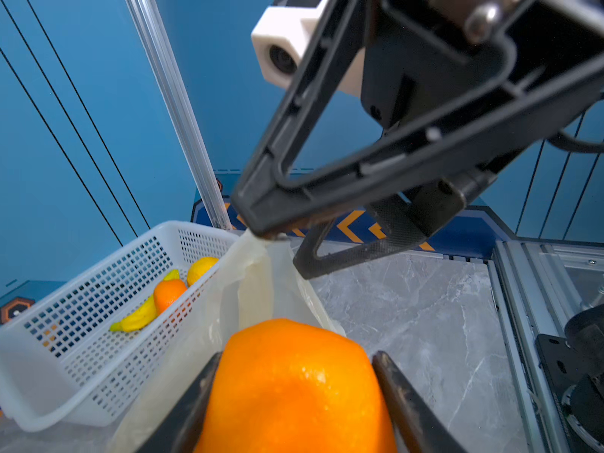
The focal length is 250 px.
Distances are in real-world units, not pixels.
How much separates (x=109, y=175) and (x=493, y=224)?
80.5 cm

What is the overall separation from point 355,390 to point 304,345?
1.9cm

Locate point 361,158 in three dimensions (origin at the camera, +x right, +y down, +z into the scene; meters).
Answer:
(0.014, -0.015, 0.059)

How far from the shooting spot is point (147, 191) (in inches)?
24.27

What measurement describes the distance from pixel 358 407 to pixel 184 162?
750 millimetres

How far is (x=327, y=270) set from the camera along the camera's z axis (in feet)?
0.52

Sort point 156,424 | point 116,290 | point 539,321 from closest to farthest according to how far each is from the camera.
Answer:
point 156,424 → point 539,321 → point 116,290

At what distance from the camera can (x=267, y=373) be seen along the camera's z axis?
0.242ft

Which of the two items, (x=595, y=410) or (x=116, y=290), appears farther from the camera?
(x=116, y=290)

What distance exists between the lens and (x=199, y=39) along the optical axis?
556 mm

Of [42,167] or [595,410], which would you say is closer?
[595,410]

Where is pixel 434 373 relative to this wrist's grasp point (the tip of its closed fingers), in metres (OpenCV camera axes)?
(0.182, 0.138, 0.254)

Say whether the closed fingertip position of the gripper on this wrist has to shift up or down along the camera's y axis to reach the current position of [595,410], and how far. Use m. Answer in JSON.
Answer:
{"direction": "down", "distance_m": 0.116}

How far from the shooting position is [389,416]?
3.17 inches

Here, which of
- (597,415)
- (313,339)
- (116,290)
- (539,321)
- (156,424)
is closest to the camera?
(313,339)

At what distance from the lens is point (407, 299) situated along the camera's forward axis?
45.1 centimetres

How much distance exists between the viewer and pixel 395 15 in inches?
2.63

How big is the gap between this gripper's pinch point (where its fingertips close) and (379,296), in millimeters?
404

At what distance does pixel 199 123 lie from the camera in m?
0.68

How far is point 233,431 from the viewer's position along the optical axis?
2.66 inches

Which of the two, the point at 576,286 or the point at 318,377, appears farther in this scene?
the point at 576,286

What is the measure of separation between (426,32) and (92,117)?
0.65m

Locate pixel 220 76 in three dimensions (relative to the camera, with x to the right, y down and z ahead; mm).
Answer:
(-190, -325, 584)

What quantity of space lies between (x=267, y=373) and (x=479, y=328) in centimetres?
43.4

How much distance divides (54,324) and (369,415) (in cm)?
61.0

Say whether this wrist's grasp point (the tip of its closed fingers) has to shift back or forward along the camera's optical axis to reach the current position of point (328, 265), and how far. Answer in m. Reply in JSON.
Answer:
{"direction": "forward", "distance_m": 0.063}

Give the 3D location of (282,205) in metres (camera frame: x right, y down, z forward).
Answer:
(-0.005, -0.005, 0.064)
